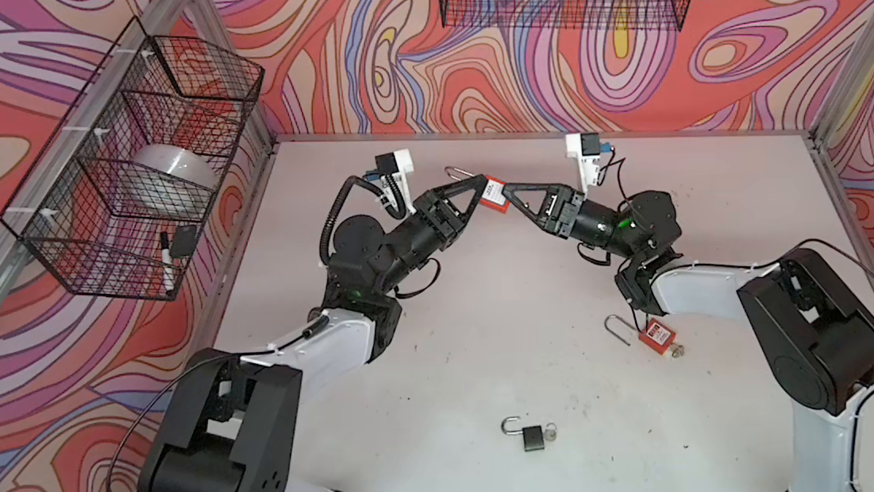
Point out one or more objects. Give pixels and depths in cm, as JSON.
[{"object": "white tape roll", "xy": [160, 175], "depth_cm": 70.3}, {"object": "small black padlock", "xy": [534, 438], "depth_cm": 83.1}]
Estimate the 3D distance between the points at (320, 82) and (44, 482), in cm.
76.1
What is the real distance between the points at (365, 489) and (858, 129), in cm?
110.8
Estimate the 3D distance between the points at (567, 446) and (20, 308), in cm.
70.2
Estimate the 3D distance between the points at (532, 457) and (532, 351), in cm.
16.1
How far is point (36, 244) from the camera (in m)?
0.626
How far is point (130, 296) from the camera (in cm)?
69.2
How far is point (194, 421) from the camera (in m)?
0.453
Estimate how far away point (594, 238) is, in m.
0.776
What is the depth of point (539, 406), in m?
0.871
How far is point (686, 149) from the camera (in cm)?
126.7
